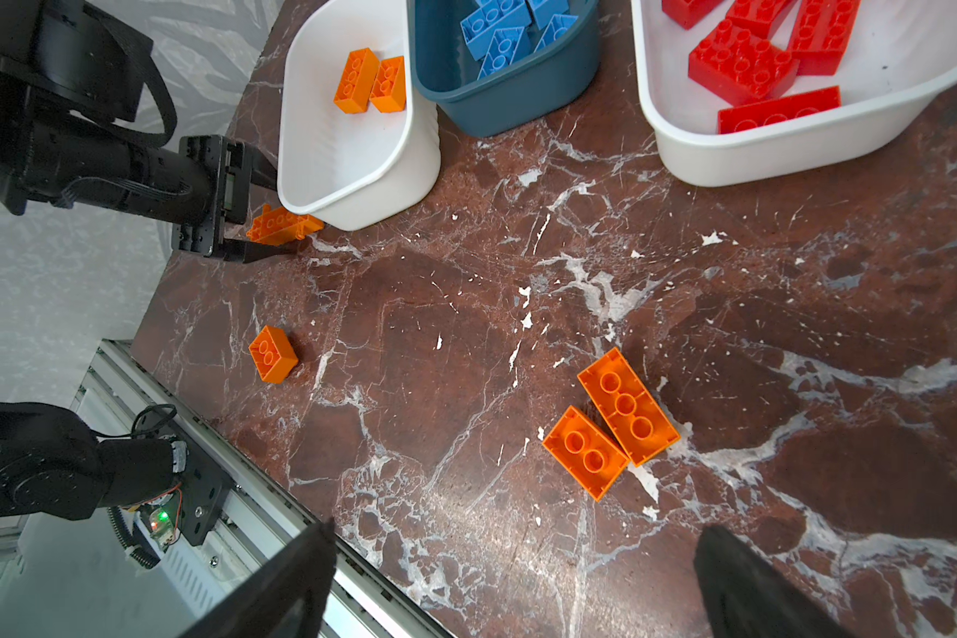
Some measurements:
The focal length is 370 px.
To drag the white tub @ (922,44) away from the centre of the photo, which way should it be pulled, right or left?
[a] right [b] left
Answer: a
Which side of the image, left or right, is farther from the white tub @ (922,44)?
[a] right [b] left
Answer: b
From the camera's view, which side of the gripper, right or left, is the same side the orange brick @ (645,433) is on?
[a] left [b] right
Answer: b
